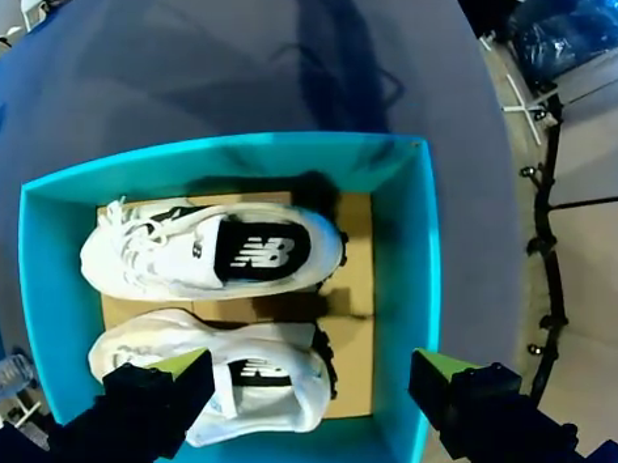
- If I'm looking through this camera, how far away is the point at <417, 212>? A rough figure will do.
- ~0.19m
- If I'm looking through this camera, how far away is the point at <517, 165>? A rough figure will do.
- ~1.16m
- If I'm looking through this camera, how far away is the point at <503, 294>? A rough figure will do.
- ~0.32m
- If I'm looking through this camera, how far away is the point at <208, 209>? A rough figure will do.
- ~0.20m
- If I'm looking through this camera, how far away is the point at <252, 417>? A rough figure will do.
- ~0.21m
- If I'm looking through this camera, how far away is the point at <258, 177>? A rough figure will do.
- ~0.25m
